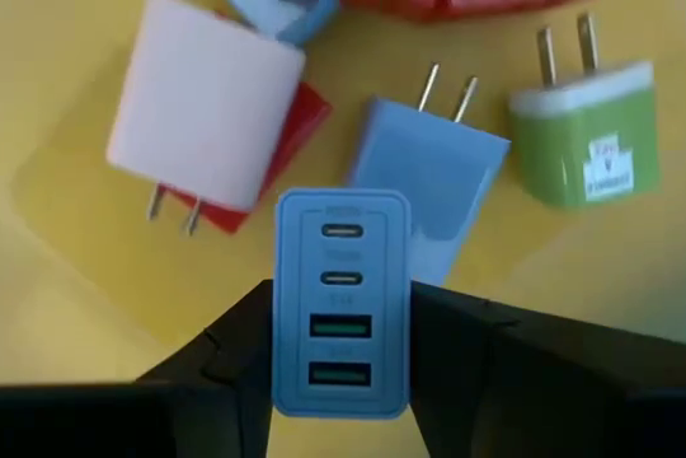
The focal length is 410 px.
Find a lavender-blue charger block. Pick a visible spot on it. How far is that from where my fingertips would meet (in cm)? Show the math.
Where the fingertips would meet: at (336, 298), depth ≈ 10.9 cm
Lavender-blue charger block: at (423, 172), depth ≈ 12.9 cm
Ahead = object depth - fingertip depth = 12.9 - 10.9 = 2.0 cm
Right of the fingertips ≈ 2.9 cm
Down from the fingertips ≈ -3.6 cm
Distance = √(ahead² + right² + down²) = √(2.0² + 2.9² + (-3.6)²) = 5.0 cm
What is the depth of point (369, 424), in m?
0.186
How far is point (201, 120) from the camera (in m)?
0.102
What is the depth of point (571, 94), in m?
0.118
